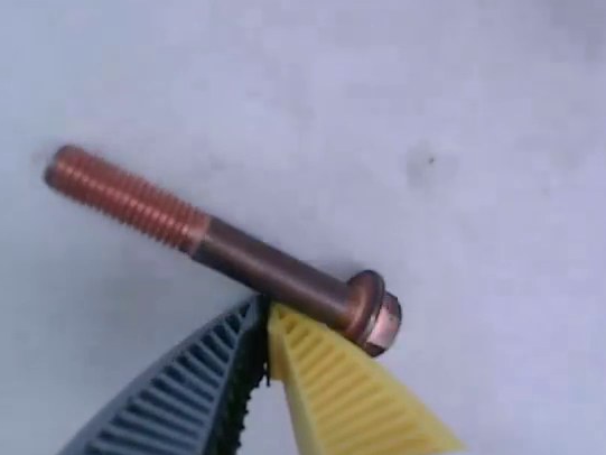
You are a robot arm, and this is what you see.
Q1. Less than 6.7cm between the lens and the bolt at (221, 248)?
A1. no

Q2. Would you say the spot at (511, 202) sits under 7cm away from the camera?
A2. no

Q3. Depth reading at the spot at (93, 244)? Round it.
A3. around 11cm

